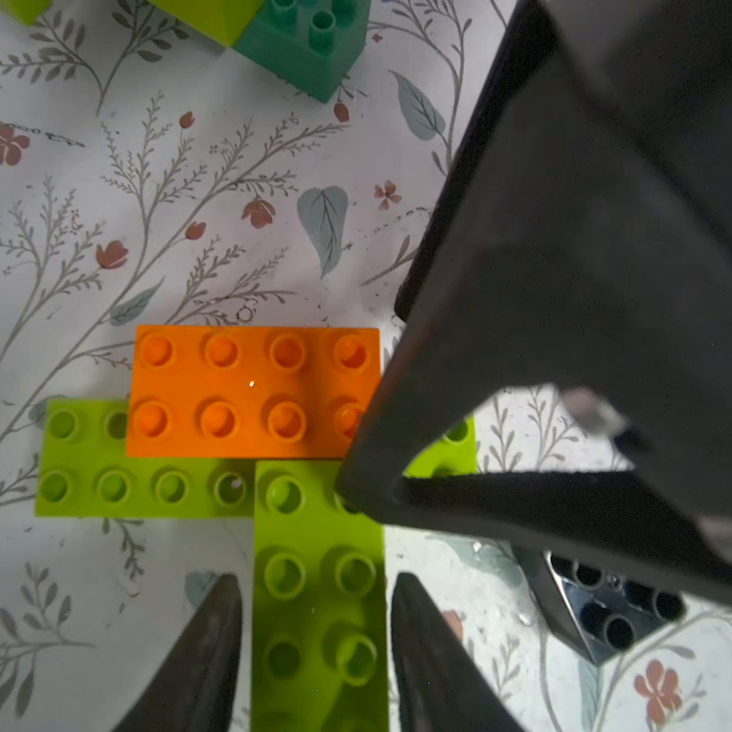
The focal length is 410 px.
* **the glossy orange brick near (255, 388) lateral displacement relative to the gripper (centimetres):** 1.7 to the left
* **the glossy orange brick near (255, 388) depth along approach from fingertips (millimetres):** 25
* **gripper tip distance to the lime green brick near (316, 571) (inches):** 0.4
